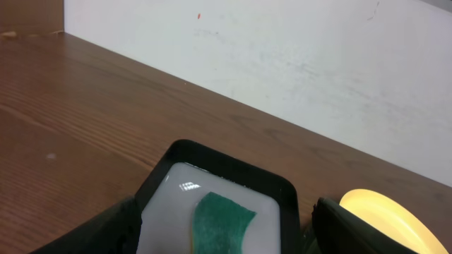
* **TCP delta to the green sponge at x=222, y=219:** left 1 cm, down 13 cm, forward 11 cm
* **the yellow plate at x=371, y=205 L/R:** right
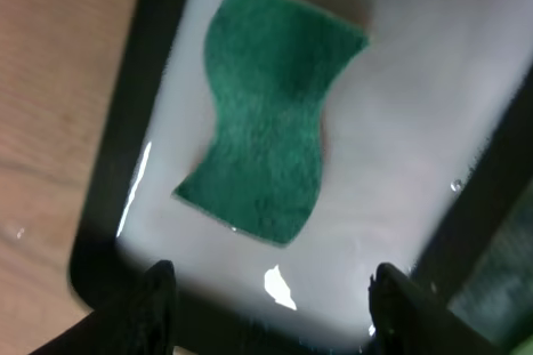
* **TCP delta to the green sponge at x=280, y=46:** right 0 cm, up 4 cm, forward 10 cm
